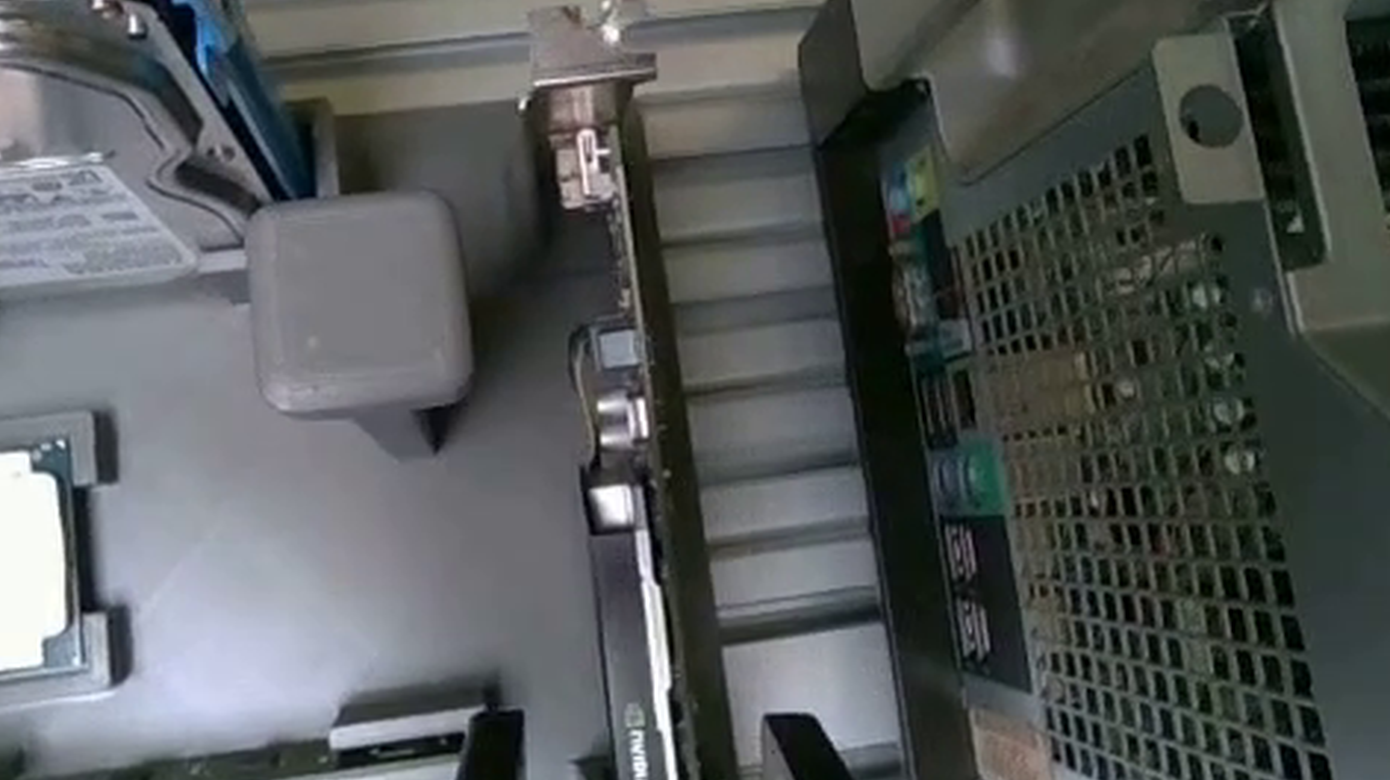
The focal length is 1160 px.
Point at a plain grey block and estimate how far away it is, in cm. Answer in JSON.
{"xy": [360, 304], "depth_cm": 15.3}
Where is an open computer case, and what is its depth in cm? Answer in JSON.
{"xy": [1138, 484], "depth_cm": 19.5}
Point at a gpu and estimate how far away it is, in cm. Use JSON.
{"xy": [640, 484], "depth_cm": 21.4}
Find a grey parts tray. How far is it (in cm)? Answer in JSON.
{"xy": [178, 484], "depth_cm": 28.3}
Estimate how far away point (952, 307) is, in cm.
26.1
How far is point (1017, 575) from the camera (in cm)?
24.4
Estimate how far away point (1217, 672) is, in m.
0.178
